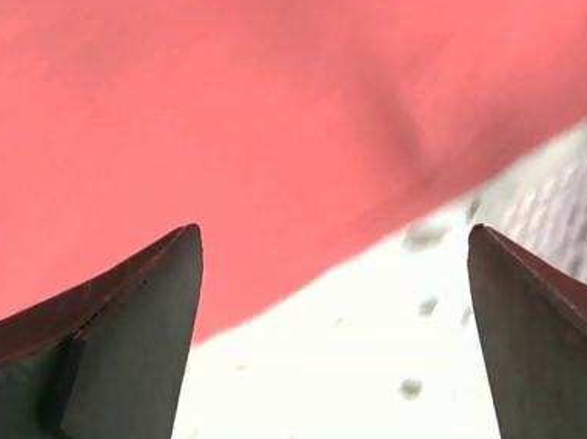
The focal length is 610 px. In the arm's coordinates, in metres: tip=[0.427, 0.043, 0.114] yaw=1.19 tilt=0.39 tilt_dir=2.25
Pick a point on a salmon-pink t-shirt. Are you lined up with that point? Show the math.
Salmon-pink t-shirt: at (270, 16)
Where the gripper would land: (283, 76)
Error right in the picture ≈ -0.003 m
Error up in the picture ≈ 0.025 m
Picture right, in the arm's axes = (cos(yaw), sin(yaw)) = (cos(1.19), sin(1.19)) = (0.372, 0.928)
Picture up, in the arm's axes = (-sin(yaw), cos(yaw)) = (-0.928, 0.372)
Move = error right × picture right + error up × picture up = -0.003 × (0.372, 0.928) + 0.025 × (-0.928, 0.372) = (-0.024, 0.007) m
New position = tip + move = (0.427, 0.043) + (-0.024, 0.007) = (0.403, 0.050) m
Length of the move = √((-0.024)² + 0.007²) = 0.025 m
Lined up (within 0.02 m)? 0.025 ≥ 0.02, so no
